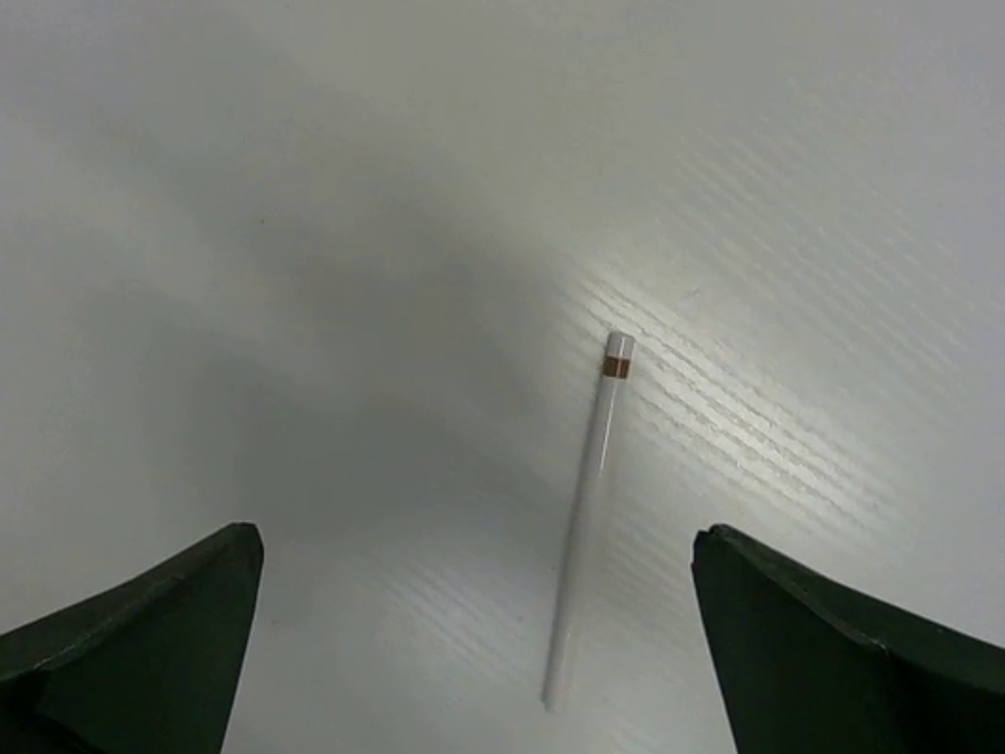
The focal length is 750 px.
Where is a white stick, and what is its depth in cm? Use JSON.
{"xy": [619, 347], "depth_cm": 22.9}
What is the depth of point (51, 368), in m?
0.242
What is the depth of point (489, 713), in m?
0.252
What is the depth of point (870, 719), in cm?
8.3
